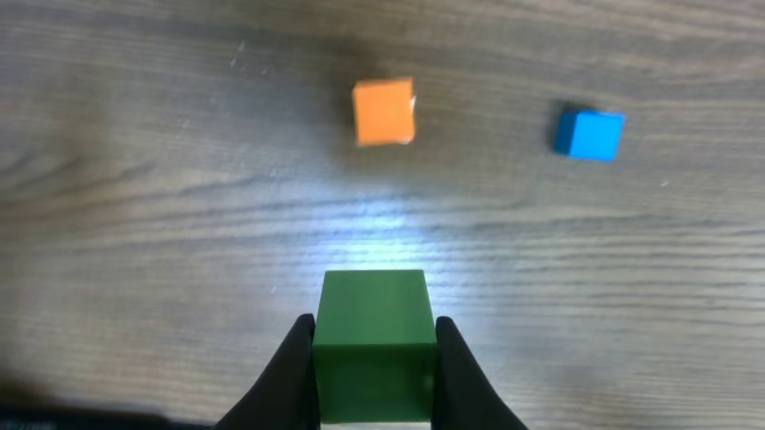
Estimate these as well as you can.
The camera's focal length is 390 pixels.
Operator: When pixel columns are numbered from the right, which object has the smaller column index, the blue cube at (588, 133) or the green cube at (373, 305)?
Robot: the blue cube
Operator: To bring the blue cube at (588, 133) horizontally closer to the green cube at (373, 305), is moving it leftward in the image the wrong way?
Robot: no
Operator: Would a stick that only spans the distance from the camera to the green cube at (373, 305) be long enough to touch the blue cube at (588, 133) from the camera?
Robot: no
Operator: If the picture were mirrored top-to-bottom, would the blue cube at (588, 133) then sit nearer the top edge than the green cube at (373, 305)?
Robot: no
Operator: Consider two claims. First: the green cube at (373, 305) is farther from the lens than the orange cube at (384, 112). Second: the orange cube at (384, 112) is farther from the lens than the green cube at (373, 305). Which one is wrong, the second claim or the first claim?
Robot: the first claim
